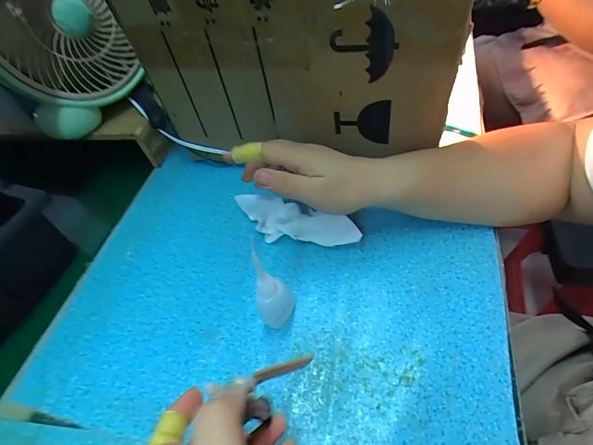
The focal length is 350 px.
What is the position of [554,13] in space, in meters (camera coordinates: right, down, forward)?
(0.428, -0.346, 0.575)

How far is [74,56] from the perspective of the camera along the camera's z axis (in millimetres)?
413

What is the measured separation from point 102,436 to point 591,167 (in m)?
0.477

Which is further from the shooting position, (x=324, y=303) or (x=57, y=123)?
(x=57, y=123)

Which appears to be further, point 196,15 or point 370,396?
point 196,15

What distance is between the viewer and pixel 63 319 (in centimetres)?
36.5

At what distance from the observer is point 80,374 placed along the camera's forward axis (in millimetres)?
322

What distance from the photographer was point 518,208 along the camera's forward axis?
32.6 centimetres

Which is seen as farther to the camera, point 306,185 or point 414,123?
point 414,123

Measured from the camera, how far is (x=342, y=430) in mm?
262

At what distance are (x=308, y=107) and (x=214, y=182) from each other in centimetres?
16.8

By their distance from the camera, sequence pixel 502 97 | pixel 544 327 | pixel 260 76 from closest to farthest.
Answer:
pixel 260 76, pixel 544 327, pixel 502 97

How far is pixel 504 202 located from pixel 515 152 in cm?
4.7

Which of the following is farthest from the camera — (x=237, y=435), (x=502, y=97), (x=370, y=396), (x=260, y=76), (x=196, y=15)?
(x=502, y=97)

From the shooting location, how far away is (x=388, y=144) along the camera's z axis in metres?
0.384

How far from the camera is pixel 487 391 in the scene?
26.4 centimetres

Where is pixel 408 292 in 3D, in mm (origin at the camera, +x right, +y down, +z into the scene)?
(104, 65, 322)

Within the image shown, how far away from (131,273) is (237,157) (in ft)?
0.609

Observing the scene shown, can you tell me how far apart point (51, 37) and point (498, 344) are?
548 millimetres

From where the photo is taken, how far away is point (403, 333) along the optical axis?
300 mm

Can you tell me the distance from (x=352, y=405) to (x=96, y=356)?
242mm

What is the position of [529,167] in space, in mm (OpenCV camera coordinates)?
(215, -50, 319)

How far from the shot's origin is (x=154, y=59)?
1.178 ft
